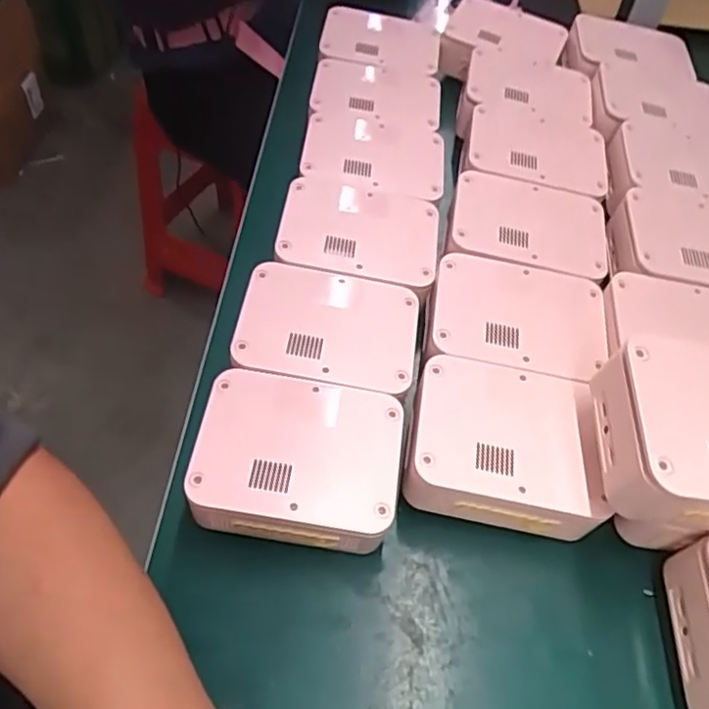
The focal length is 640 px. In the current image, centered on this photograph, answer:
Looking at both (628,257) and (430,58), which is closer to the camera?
(628,257)

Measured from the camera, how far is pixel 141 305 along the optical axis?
4.657 feet

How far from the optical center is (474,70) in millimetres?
623

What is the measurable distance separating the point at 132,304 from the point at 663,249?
1.191 meters

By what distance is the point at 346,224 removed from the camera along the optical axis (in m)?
0.513

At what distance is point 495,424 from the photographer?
0.421m

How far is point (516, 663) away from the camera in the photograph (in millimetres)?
375

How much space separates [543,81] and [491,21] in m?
0.125

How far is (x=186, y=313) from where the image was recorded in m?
1.365

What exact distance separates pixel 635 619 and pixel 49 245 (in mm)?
1552

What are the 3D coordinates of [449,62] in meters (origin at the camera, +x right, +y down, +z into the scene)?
(0.104, -0.319, 0.694)

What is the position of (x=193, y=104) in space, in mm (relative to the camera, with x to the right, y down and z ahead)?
(-249, -386, 982)

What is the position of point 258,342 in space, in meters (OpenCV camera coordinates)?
(-0.067, -0.008, 0.439)

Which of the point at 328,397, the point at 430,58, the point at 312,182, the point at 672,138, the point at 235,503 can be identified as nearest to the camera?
the point at 235,503

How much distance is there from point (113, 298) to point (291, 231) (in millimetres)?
1084

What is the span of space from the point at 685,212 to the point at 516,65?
23.7cm

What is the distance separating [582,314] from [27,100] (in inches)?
62.89

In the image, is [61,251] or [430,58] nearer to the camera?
[430,58]

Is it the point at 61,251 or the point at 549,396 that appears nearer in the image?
the point at 549,396

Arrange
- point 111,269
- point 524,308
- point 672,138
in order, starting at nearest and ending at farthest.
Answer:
point 524,308 → point 672,138 → point 111,269

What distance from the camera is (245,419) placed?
16.17 inches

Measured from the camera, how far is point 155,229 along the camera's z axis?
1.354 meters

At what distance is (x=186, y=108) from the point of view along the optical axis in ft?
3.277
